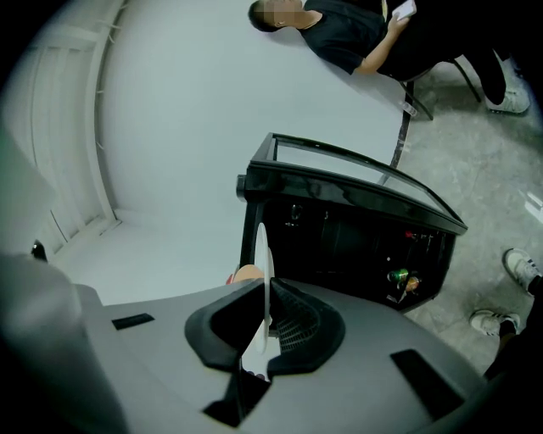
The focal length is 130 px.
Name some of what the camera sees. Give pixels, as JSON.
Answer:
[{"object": "green can", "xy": [397, 277]}]

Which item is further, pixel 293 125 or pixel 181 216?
pixel 181 216

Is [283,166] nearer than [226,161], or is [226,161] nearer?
[283,166]

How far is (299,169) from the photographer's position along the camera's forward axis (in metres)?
0.175

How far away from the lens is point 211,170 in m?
0.810

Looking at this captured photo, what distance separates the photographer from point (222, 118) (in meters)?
0.645

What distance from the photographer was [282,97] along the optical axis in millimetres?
593

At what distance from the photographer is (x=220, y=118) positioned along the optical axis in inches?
25.35

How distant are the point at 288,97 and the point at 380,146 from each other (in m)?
0.711

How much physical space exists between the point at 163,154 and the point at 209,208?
545 mm

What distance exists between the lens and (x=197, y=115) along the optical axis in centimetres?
62.1

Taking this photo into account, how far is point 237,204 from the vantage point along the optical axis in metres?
0.936

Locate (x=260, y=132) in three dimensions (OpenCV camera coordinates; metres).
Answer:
(-0.068, -0.505, 0.699)

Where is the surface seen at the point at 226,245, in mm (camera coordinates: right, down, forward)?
(-360, 242, 1002)

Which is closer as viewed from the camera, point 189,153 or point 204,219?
point 189,153

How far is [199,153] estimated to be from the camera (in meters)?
0.746

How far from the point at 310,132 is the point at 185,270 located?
1.219 meters

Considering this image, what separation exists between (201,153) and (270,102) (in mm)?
543
